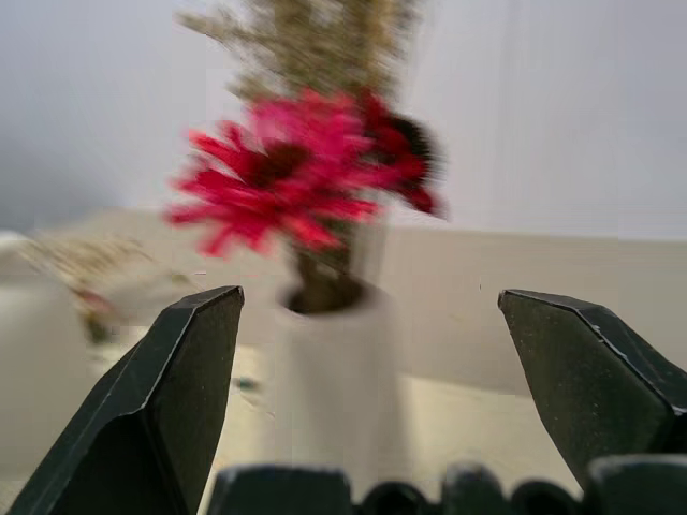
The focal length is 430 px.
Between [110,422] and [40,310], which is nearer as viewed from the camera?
[110,422]

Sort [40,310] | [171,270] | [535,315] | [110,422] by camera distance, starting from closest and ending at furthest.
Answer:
[110,422]
[535,315]
[40,310]
[171,270]

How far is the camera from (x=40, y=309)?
252 mm

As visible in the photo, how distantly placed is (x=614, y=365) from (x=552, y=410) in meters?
0.022

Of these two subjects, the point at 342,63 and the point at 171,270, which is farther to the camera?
the point at 171,270

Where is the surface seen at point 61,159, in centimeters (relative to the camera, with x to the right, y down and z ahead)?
(-62.0, -21.6, 93.7)

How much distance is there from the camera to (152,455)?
61 millimetres

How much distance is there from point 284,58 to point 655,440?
14.1 centimetres

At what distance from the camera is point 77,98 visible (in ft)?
2.829

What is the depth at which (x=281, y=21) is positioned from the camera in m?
0.141

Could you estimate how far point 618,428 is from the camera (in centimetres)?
6.5

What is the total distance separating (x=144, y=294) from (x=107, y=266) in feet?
0.475

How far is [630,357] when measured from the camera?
6.5cm

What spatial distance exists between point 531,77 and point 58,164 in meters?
0.969

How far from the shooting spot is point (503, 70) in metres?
0.574

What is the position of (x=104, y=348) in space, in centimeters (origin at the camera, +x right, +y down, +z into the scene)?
(-22.5, 8.8, 40.3)

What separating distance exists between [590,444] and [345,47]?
128 mm

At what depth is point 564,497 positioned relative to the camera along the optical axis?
0.047 meters

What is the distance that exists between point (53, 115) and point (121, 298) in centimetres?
63.5

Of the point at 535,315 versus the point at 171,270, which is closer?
the point at 535,315

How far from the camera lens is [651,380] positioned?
0.061 m

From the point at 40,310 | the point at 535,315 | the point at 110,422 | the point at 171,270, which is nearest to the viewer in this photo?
the point at 110,422

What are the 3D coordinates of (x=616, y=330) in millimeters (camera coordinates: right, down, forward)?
(47, 13, 71)
